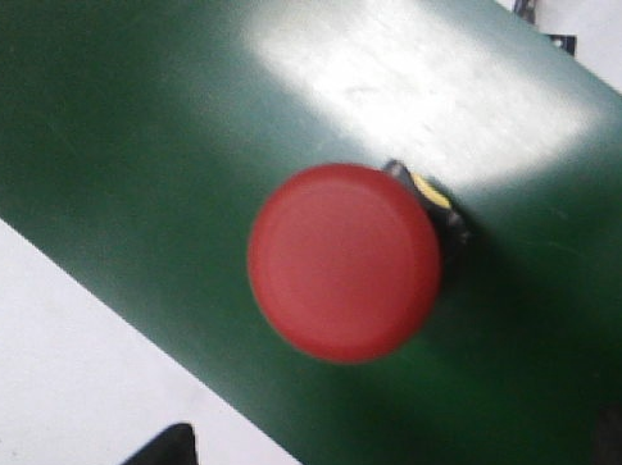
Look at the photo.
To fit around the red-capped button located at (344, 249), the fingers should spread four centimetres.
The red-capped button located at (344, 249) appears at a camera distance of eleven centimetres.
